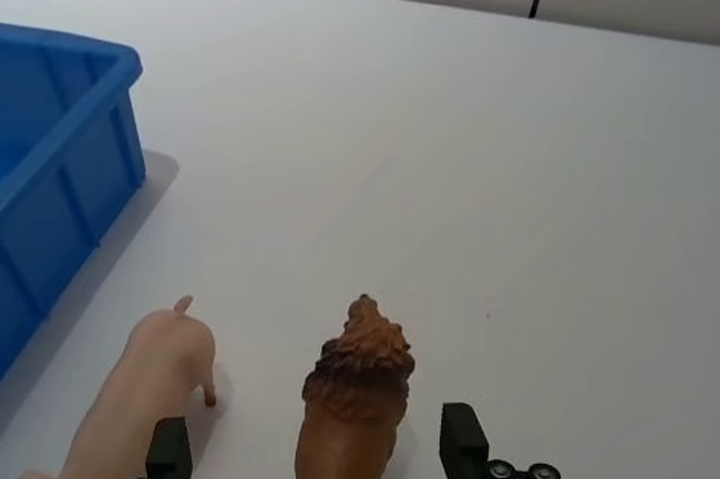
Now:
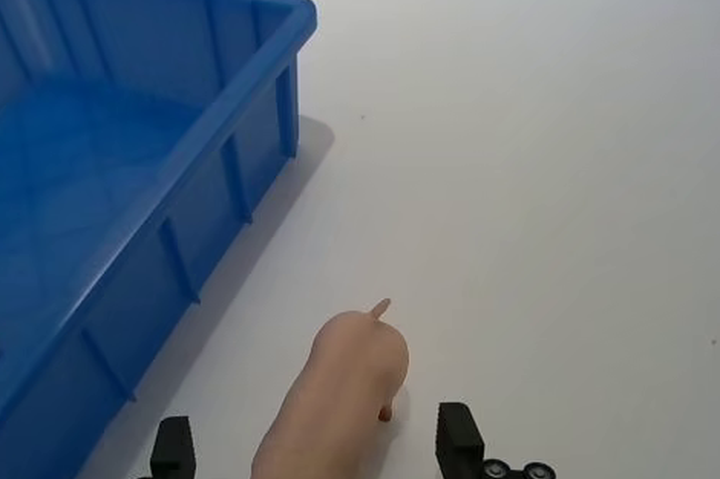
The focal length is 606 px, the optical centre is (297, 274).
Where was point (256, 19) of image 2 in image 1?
[91, 68]
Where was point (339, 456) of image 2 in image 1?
[144, 426]
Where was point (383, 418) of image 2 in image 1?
[209, 403]
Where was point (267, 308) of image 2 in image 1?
[112, 320]
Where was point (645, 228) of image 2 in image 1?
[440, 226]
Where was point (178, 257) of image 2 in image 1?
[19, 278]
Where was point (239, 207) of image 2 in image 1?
[85, 232]
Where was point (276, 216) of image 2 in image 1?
[123, 240]
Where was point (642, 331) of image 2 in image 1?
[432, 310]
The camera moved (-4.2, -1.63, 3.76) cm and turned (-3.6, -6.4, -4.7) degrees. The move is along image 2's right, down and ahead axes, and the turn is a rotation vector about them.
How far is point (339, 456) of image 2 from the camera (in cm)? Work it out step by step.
Same point in image 1: (144, 426)
Lens distortion: small
With the camera's turn undone = (144, 426) rotated by (3.6, 6.4, 4.7) degrees = (206, 373)
Disparity in x = 206 - 339 = -133 px
Pixels from centre = 206 - 297 = -91 px
Depth = (focal length * move right - pixels from centre * move ahead) / disparity = (606 * (-4.2) - (-91) * 3.76) / (-133) = (-2545.2 - (-342.16)) / (-133) = -2203.04 / (-133) = 16.6 cm
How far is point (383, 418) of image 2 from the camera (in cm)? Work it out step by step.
Same point in image 1: (209, 403)
Lens distortion: small
With the camera's turn undone = (209, 403) rotated by (3.6, 6.4, 4.7) degrees = (269, 358)
Disparity in x = 269 - 383 = -114 px
Pixels from centre = 269 - 297 = -28 px
Depth = (focal length * move right - pixels from centre * move ahead) / disparity = (606 * (-4.2) - (-28) * 3.76) / (-114) = (-2545.2 - (-105.28)) / (-114) = -2439.92 / (-114) = 21.4 cm
